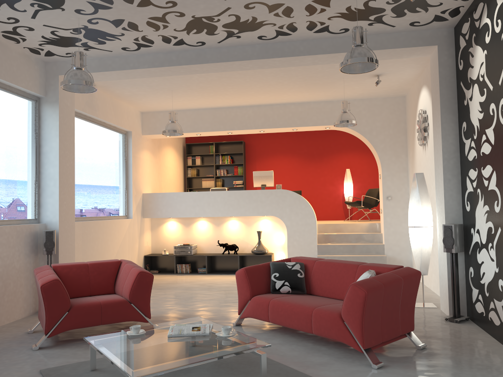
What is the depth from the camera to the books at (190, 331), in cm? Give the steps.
Opposite edges: (168, 331), (211, 329)
Real span across the view ≈ 36.7 cm
Span in the image = sqrt((211 - 168)^2 + (331 - 329)^2) = 43 px
Focal length ≈ 440 px
Distance = focal length * real span / span in the image = 440 * 36.7 / 43 = 375.5 cm
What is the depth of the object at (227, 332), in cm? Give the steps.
Opposite edges: (215, 333), (236, 333)
Real span across the view ≈ 17.4 cm
Span in the image = 236 - 215 = 21 px
Distance = focal length * real span / span in the image = 440 * 17.4 / 21 = 364.6 cm
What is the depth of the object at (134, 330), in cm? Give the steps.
Opposite edges: (126, 333), (145, 331)
Real span across the view ≈ 16.3 cm
Span in the image = sqrt((145 - 126)^2 + (333 - 331)^2) = 19 px
Distance = focal length * real span / span in the image = 440 * 16.3 / 19 = 377.5 cm
